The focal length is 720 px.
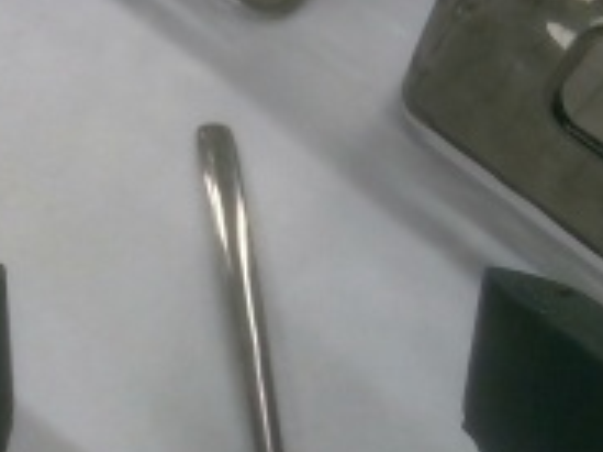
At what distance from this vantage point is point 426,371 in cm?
17.6

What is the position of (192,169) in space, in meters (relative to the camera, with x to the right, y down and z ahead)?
(-0.030, -0.015, 0.192)

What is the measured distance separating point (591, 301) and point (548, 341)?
1.0cm

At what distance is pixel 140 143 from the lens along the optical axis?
19.3cm

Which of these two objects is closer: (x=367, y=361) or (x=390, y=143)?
(x=367, y=361)

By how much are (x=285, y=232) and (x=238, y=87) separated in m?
0.046

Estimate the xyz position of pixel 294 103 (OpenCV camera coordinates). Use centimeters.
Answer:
(-0.3, -3.4, 20.4)

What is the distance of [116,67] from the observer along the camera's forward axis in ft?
0.665

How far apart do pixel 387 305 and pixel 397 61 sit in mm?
74

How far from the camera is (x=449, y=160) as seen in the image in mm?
201

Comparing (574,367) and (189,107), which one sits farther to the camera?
(189,107)

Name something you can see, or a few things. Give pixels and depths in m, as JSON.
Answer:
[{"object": "metal spoon", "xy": [242, 311], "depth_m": 0.176}]

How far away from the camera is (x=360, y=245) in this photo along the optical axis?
7.39 inches

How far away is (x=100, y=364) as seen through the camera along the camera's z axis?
0.546ft

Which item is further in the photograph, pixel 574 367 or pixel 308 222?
pixel 308 222

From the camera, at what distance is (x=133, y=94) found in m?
0.200

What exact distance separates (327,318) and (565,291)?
8.6 centimetres

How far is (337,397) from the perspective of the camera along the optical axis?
0.560 ft
